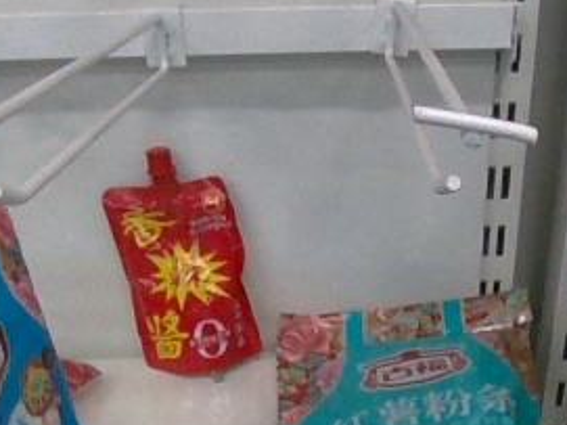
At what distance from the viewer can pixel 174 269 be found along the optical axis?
65.0 cm

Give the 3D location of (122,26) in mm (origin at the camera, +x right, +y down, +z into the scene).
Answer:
(-102, -118, 568)

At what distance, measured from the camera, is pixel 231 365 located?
669mm

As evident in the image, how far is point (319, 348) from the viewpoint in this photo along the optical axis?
25.83 inches

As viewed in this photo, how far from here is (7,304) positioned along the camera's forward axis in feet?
1.393

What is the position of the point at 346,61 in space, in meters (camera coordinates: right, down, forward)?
(0.044, -0.104, 0.601)

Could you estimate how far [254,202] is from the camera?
2.125 feet

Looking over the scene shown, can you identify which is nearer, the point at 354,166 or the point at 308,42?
the point at 308,42

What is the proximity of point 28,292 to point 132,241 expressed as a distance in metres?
0.202

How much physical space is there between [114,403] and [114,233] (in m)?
0.129

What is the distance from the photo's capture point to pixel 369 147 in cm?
62.9

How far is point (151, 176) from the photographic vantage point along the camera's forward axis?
0.630m

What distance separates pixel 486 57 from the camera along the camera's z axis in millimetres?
599

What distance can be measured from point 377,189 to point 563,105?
15.6 centimetres

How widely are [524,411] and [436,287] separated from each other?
0.160 metres

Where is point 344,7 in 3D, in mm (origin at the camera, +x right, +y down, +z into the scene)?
(40, -132, 561)

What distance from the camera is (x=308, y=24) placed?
1.849 feet

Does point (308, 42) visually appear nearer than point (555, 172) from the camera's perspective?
Yes

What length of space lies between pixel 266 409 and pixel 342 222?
15.4cm
